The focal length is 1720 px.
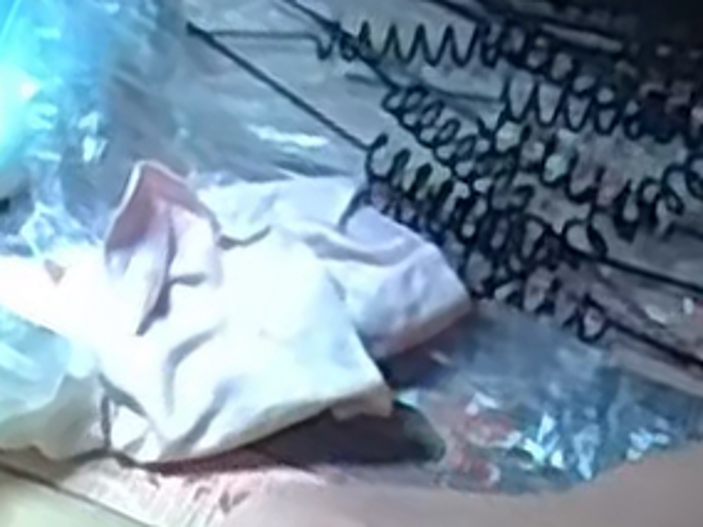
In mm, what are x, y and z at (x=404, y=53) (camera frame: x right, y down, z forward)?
(15, -60, 491)

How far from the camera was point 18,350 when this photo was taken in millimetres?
369

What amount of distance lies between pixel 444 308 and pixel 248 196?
59 mm

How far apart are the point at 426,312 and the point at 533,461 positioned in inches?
1.64

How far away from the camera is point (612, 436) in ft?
1.310

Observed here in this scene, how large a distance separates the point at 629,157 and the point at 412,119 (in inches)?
2.35

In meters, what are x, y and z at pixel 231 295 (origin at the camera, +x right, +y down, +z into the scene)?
(-0.029, 0.008, 0.415)

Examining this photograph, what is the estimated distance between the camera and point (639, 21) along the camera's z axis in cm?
51.0

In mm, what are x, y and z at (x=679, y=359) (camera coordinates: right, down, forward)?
(78, 23, 419)

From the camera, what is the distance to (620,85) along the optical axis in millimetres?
489

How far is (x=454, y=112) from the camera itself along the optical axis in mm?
478

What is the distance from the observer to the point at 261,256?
41.6 centimetres

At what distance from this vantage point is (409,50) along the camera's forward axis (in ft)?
1.614

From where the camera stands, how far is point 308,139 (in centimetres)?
46.9

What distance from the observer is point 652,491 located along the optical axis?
32.7cm

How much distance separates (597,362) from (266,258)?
3.26 inches

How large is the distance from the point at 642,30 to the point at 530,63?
0.037 metres

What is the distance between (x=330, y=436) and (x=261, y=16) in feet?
0.519
